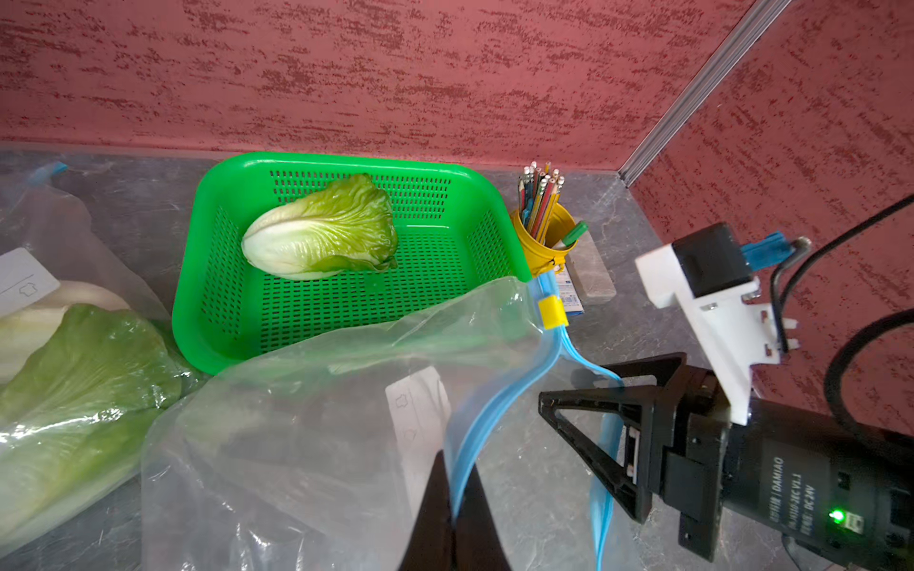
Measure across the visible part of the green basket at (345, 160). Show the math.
True span ≈ 38.7 cm
Edge pixels: (179, 279), (492, 185)
Span in the image = √((492 − 179)² + (279 − 185)²) = 327 px
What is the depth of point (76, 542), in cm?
26.8
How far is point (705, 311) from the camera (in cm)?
16.6
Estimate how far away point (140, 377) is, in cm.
25.3
